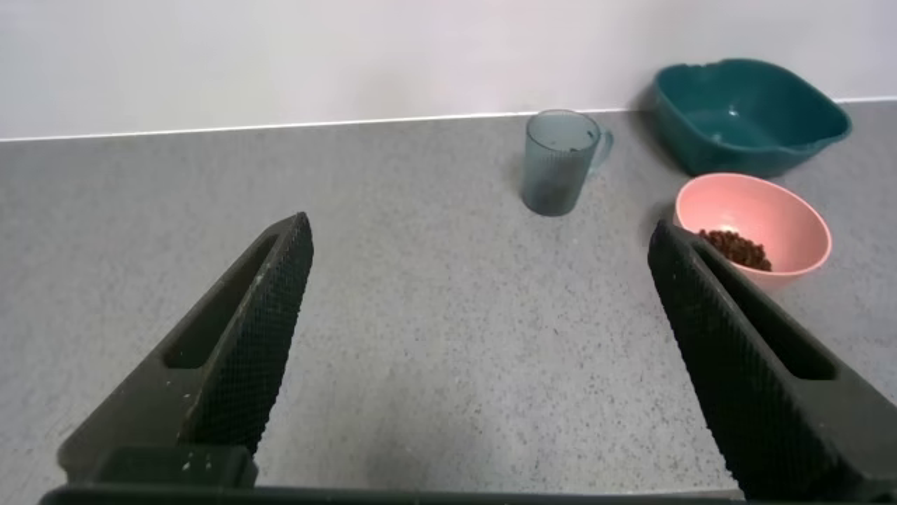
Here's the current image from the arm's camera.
How wide must the gripper open to fit around the cup? Use a full sentence.
From the image, the width of the cup is estimated at 84 mm.

How much does the cup measure along its longest side? Use a full sentence.
The estimate for the length of the cup is 123 mm.

What's the z-distance of the cup from the camera? Use a full sentence.
The distance between the lens and the cup is 556 mm.

